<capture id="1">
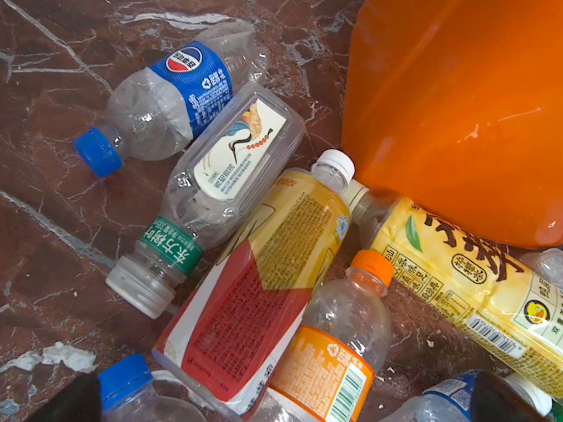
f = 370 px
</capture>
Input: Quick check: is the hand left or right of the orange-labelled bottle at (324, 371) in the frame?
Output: Left
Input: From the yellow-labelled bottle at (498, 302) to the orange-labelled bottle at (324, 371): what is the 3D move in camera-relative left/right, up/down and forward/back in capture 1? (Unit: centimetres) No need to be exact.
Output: Left 13 centimeters; down 3 centimeters; back 4 centimeters
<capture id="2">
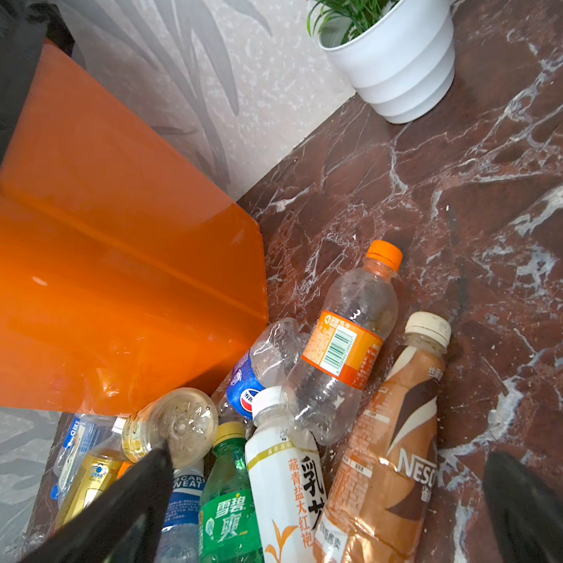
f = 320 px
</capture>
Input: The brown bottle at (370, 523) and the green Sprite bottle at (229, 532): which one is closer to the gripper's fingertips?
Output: The brown bottle
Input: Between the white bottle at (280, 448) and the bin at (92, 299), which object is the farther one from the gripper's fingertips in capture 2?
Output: The bin
